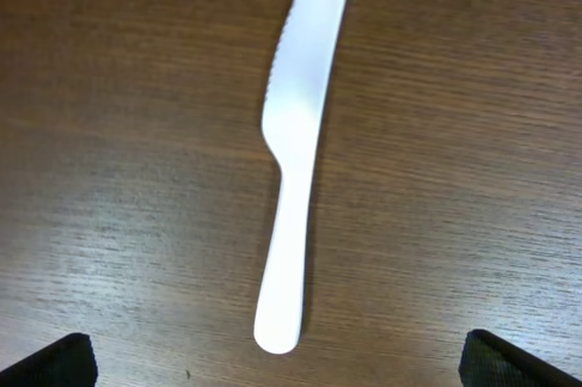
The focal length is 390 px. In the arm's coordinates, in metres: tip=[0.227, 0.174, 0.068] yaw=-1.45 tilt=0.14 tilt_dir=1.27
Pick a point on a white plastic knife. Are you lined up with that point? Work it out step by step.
White plastic knife: pixel (299, 75)
Where the gripper would land: (302, 226)
Gap right in the picture ≈ -0.004 m
Gap up in the picture ≈ 0.061 m
Picture right, in the arm's axes = (cos(yaw), sin(yaw)) = (cos(-1.45), sin(-1.45)) = (0.121, -0.993)
Picture up, in the arm's axes = (-sin(yaw), cos(yaw)) = (0.993, 0.121)
Move = gap right * picture right + gap up * picture up = -0.004 * (0.121, -0.993) + 0.061 * (0.993, 0.121) = (0.060, 0.011) m
Goal = tip + move = (0.227, 0.174) + (0.060, 0.011) = (0.287, 0.185) m
Distance to move = sqrt(0.060^2 + 0.011^2) = 0.061 m
Lined up (within 0.02 m)? 0.061 >= 0.02, so no
